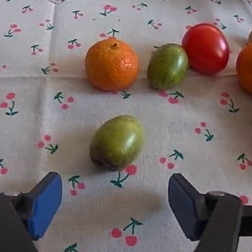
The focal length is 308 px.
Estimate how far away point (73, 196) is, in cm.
16.8
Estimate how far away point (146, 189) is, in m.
0.174
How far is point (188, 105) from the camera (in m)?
0.213
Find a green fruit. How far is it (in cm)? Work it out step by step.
Pixel: (116, 142)
Edges: (104, 168), (131, 116)
Apparent size = sqrt((131 - 104)^2 + (168 - 116)^2) = 59 px
Real size ≈ 3.4 cm
Distance = focal length * real size / apparent size = 308 * 3.4 / 59 = 17.7 cm
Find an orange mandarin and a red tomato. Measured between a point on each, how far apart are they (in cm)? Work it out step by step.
Orange mandarin: pixel (111, 65), depth ≈ 19.9 cm
Red tomato: pixel (205, 48), depth ≈ 21.6 cm
Gap in the image plane ≈ 7.0 cm
Depth gap = 21.6 - 19.9 = 1.7 cm
Distance = sqrt(gap in the image plane^2 + depth gap^2) = sqrt(7.0^2 + 1.7^2) = 7.2 cm
